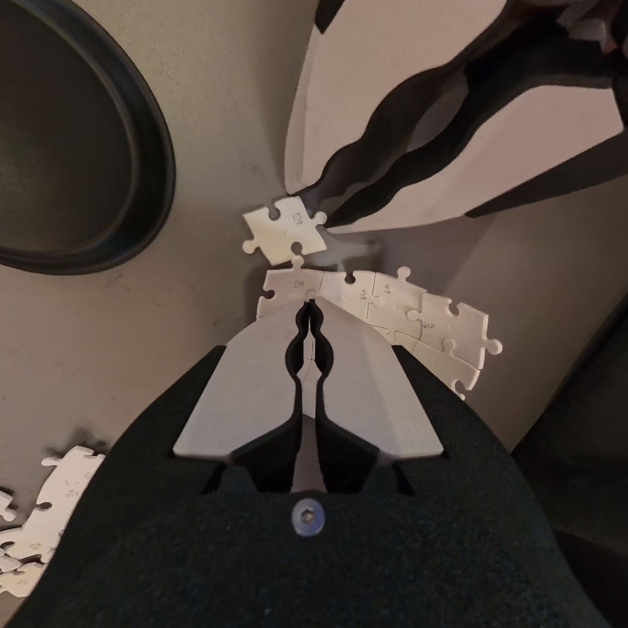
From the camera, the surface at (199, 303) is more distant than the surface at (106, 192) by 3 centimeters.
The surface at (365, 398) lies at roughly 8 centimeters from the camera.
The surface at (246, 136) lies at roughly 12 centimeters from the camera.
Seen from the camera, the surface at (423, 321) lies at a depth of 13 centimeters.
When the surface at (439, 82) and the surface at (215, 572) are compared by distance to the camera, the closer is the surface at (215, 572).
